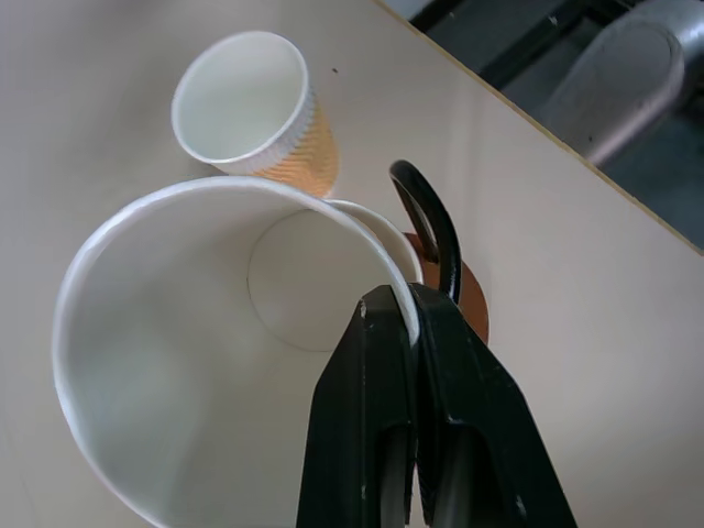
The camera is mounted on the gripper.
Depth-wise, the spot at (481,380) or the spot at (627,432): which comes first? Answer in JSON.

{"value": "spot at (481,380)"}

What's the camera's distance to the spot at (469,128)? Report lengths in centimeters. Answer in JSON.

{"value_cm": 25.7}

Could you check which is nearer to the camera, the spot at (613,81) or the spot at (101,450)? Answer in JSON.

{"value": "spot at (101,450)"}

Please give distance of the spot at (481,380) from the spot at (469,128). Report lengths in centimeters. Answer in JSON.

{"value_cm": 22.2}

